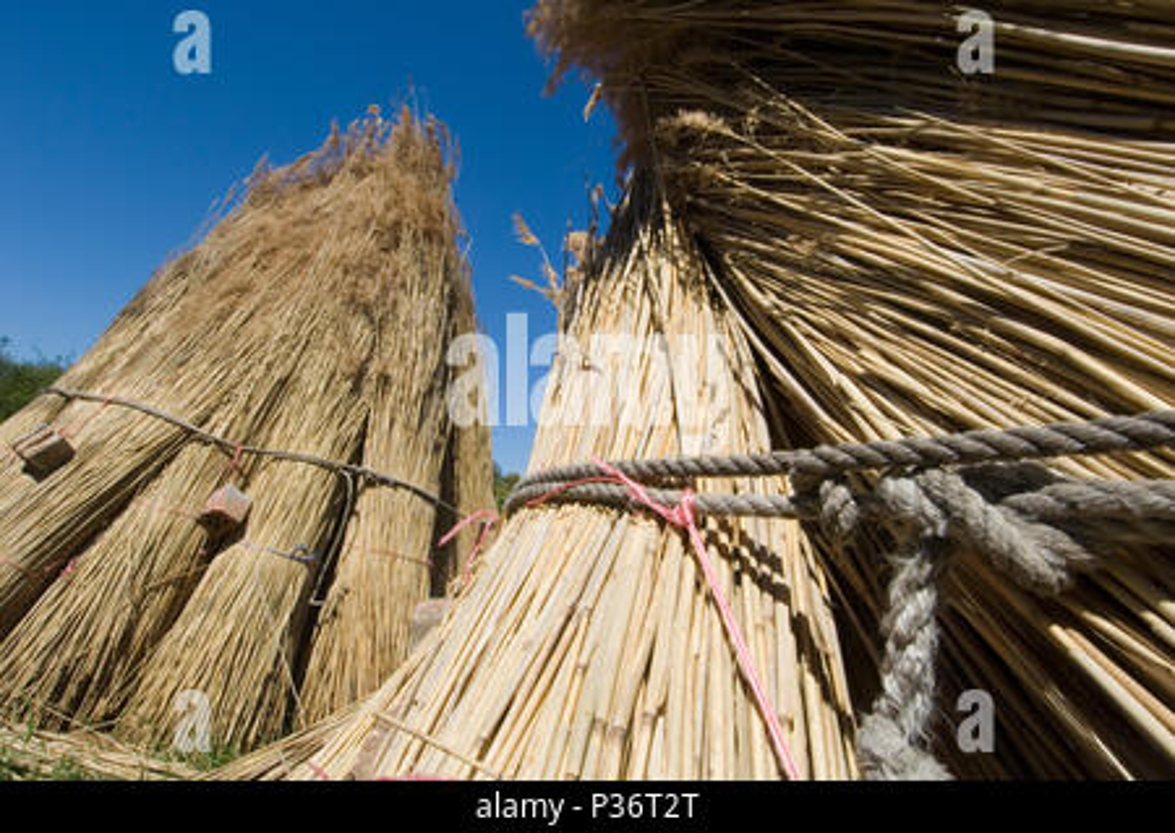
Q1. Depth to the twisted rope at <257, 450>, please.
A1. about 2.83 m

